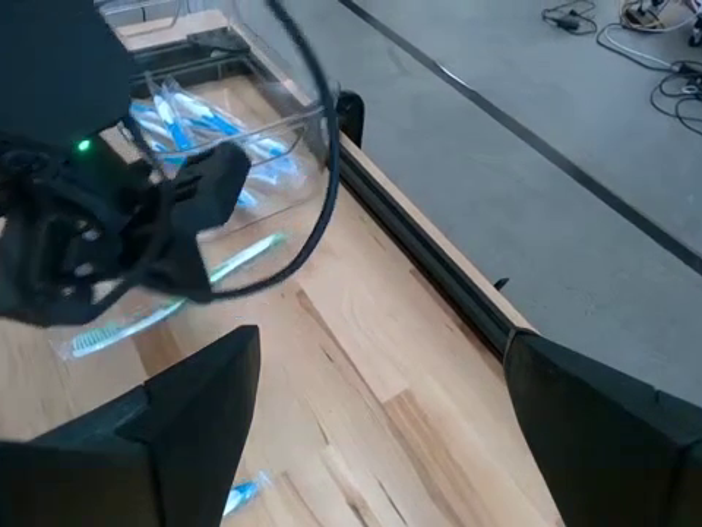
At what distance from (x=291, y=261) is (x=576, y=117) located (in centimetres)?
209.7

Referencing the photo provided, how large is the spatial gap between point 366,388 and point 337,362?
29mm

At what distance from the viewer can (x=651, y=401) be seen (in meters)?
0.071

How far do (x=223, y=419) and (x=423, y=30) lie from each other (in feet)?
9.162

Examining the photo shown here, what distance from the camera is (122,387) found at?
0.323 metres

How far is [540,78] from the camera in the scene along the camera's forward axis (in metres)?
2.299

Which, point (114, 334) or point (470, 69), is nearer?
point (114, 334)

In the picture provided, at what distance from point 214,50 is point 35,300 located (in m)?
0.458

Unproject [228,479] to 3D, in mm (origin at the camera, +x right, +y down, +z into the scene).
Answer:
(-23, 40, 87)

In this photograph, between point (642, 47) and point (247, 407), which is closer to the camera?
point (247, 407)

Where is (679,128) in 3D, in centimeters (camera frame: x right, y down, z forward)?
(144.8, -59.7, 211.4)

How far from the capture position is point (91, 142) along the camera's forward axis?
0.247 m

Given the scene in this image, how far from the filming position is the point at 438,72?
226.8cm

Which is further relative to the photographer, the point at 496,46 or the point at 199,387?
the point at 496,46

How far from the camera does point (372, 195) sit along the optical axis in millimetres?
449

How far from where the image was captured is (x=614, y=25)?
2.728m

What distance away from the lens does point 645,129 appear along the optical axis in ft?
6.850
